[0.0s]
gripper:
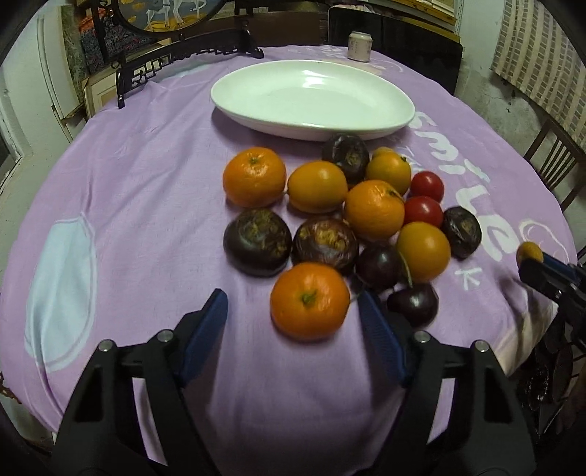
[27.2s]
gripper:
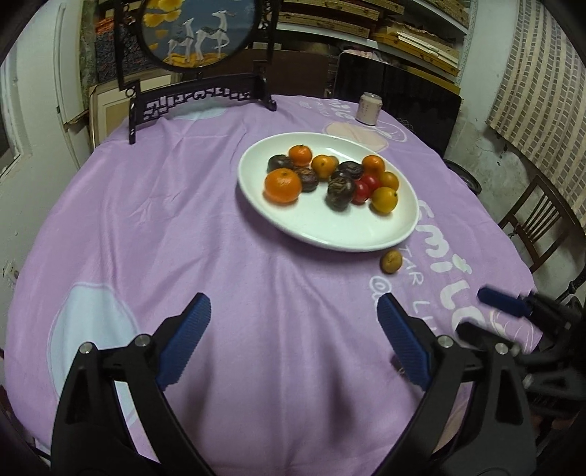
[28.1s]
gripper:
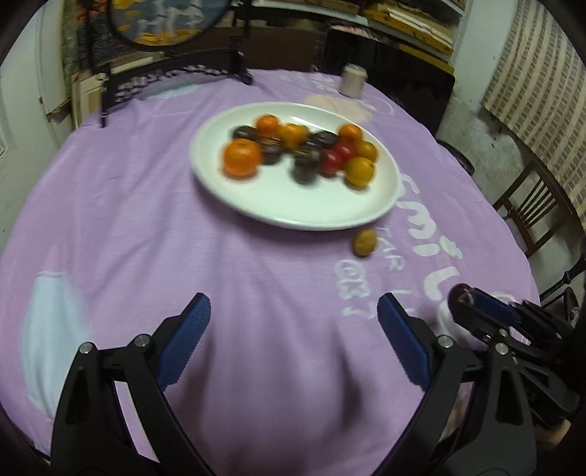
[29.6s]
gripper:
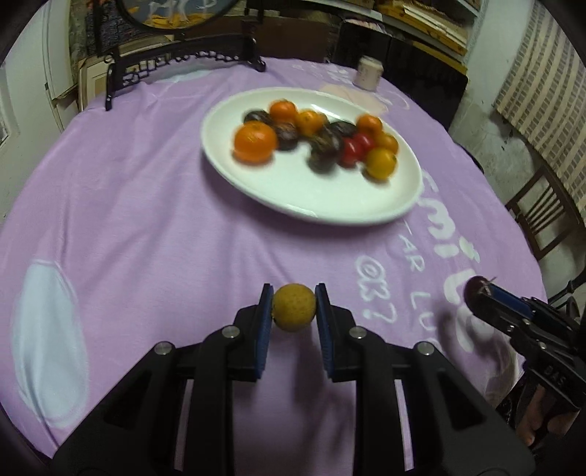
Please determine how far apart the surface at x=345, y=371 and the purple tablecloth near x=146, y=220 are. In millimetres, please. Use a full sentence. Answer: From the surface at x=345, y=371 to the purple tablecloth near x=146, y=220 it is 187 mm.
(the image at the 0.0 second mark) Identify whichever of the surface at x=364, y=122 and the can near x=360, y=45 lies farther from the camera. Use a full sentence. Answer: Of the surface at x=364, y=122 and the can near x=360, y=45, the more remote from the camera is the can near x=360, y=45.
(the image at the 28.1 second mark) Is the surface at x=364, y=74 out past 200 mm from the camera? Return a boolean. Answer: true
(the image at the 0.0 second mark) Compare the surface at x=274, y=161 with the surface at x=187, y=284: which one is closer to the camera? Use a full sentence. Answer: When the surface at x=274, y=161 and the surface at x=187, y=284 are compared by distance to the camera, the closer is the surface at x=187, y=284.
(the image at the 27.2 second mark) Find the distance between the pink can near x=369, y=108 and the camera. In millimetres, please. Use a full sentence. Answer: The camera sees the pink can near x=369, y=108 at a depth of 532 mm.
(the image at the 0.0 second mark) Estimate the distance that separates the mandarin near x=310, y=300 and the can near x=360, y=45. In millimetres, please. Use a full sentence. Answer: Between the mandarin near x=310, y=300 and the can near x=360, y=45, the distance is 643 mm.
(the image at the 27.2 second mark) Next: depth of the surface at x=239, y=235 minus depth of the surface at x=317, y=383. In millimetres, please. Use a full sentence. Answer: Subtracting the depth of the surface at x=317, y=383 from that of the surface at x=239, y=235 gives 93 mm.
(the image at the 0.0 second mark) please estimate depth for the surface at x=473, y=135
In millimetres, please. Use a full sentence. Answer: The estimated depth of the surface at x=473, y=135 from the camera is 252 mm.
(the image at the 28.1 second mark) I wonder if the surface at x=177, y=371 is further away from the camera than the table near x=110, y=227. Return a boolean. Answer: false
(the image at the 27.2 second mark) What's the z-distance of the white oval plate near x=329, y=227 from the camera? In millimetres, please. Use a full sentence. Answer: The depth of the white oval plate near x=329, y=227 is 265 mm.
